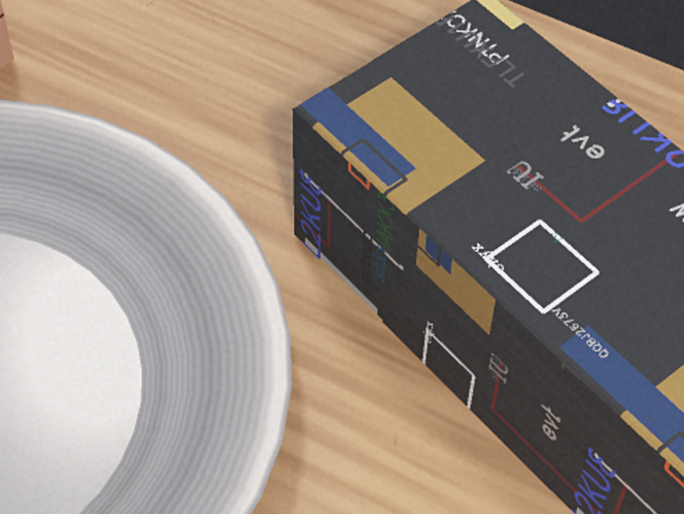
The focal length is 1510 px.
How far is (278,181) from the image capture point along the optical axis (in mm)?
499

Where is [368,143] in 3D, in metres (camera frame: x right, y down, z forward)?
(0.007, -0.032, 0.427)

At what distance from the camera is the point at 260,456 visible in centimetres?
42.1

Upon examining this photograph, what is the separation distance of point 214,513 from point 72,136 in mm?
143

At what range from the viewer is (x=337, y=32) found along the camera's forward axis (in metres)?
0.538

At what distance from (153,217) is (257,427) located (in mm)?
84

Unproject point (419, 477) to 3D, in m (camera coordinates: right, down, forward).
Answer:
(0.022, 0.063, 0.436)

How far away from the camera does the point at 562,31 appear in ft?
1.774

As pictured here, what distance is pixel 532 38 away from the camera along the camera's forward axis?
45.2 cm

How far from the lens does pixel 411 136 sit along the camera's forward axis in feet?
1.408

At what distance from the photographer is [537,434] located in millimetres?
421

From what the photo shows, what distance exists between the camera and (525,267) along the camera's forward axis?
1.323 feet

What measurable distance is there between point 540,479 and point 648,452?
6.4cm

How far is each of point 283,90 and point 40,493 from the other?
0.169 metres

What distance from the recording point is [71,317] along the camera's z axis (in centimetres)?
46.1

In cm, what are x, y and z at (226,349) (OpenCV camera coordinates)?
(-3.4, 2.7, 44.5)
